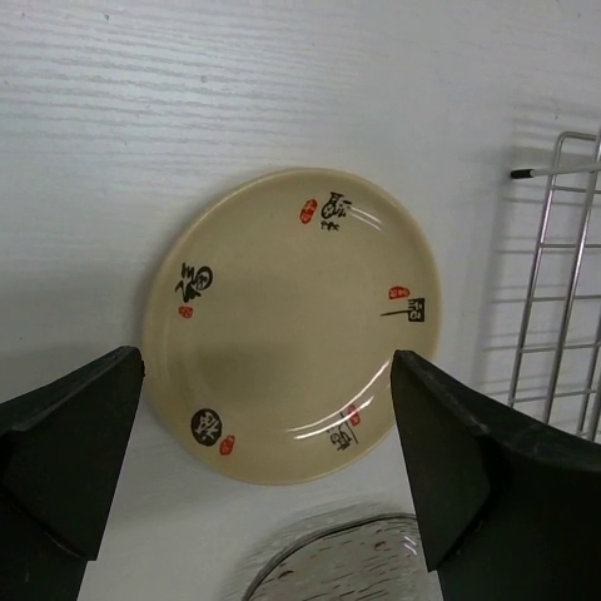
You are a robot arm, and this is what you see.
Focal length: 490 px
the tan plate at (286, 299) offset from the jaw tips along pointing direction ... 7 cm.
